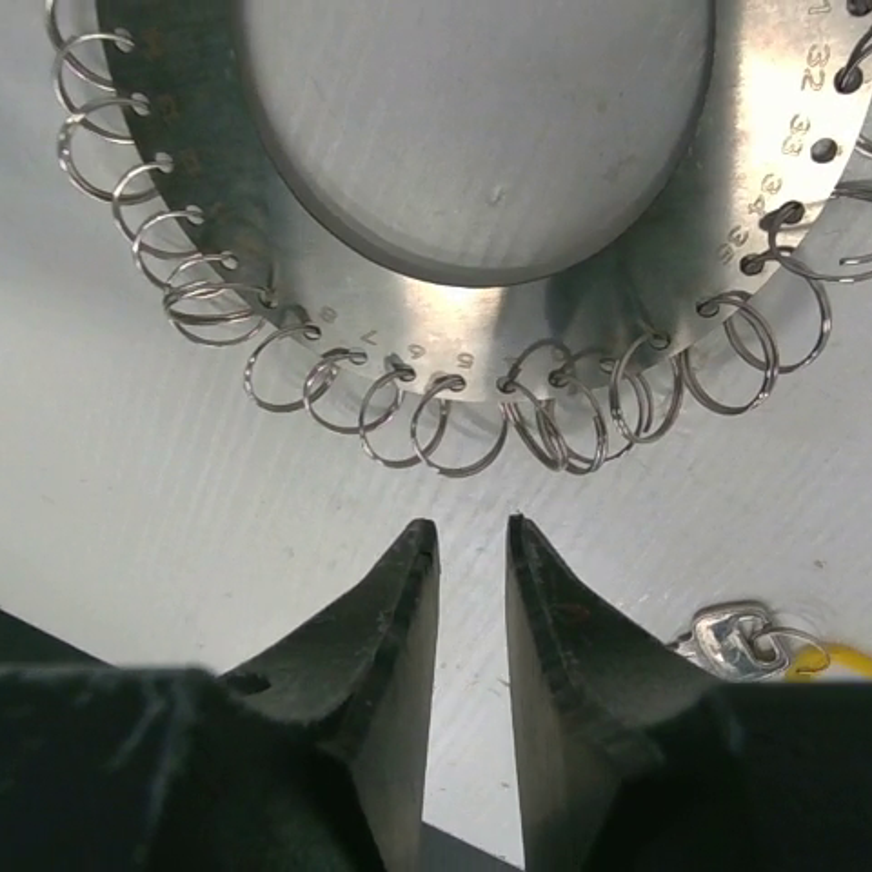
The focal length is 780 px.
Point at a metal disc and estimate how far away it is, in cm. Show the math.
Pixel: (344, 191)
Endpoints: (166, 200), (823, 200)
Apparent span = 823 - 166 = 657 px
Actual span: about 13.0 cm
Depth = focal length * actual span / apparent span = 780 * 13.0 / 657 = 15.4 cm
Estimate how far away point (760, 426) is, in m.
0.167
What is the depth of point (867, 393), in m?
0.158
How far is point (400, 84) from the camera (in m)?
0.146
